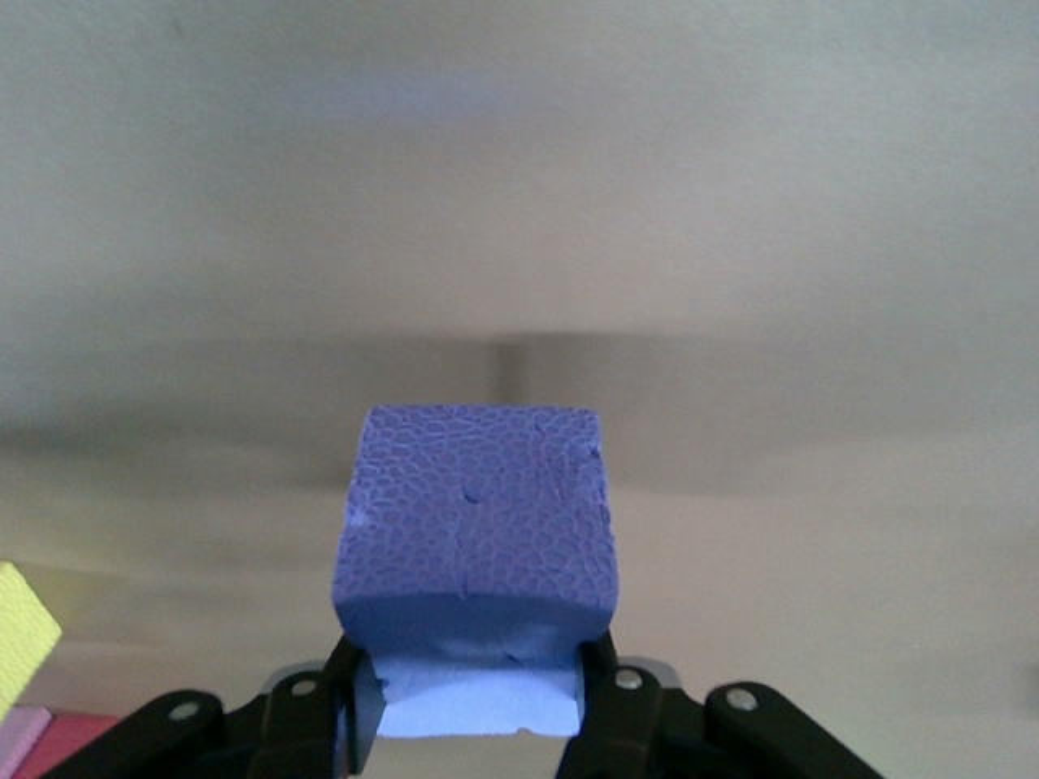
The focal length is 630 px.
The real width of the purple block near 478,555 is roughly 56mm.
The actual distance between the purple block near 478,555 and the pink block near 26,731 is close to 404mm.
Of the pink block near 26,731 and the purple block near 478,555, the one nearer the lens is the purple block.
